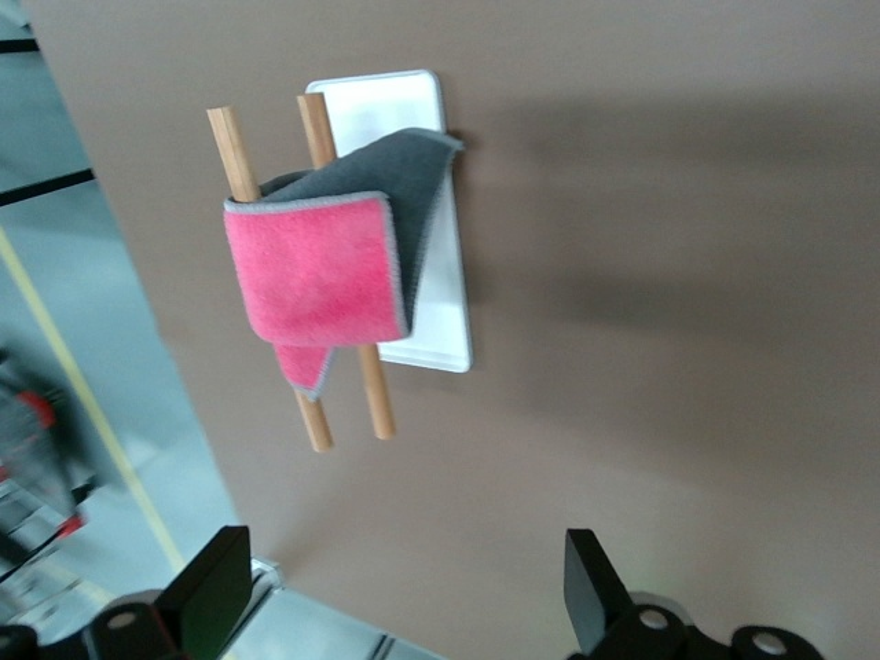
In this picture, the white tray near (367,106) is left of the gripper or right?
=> left
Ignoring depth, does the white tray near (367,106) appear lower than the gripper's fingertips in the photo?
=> no
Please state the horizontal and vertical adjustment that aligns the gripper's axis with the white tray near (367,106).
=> left: 0.04 m, up: 0.21 m
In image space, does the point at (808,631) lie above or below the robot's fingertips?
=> below
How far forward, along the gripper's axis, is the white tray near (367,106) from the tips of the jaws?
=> roughly 0.24 m
